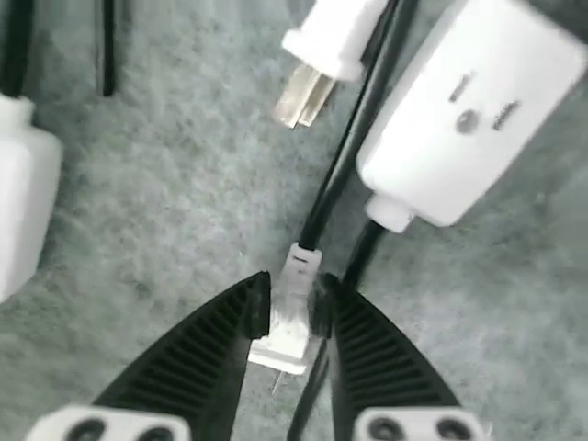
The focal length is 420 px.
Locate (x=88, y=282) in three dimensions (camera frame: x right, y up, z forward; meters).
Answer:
(-0.070, -0.023, 0.146)

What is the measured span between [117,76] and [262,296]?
0.075 meters

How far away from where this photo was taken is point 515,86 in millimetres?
97

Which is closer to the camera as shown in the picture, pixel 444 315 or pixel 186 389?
pixel 186 389

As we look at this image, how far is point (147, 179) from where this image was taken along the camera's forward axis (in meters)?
0.131

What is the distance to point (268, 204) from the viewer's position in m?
0.132

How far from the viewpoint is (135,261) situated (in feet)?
0.466

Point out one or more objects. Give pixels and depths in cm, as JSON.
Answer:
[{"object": "white outlet socket", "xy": [459, 110], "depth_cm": 10.0}, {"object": "small white two-prong plug", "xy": [289, 333], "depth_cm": 12.6}]

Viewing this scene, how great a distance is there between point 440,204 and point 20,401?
0.580 feet

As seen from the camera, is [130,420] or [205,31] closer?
[130,420]

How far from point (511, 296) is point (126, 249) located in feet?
0.427

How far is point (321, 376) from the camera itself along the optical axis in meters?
0.153

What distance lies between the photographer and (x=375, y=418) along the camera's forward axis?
0.074 metres

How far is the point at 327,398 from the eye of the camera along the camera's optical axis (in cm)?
16.0

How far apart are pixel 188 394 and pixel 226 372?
0.011 m

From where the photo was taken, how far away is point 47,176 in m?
0.123

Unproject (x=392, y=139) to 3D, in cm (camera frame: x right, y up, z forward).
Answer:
(2.5, 1.9, 10.3)

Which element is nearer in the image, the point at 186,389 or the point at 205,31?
the point at 186,389
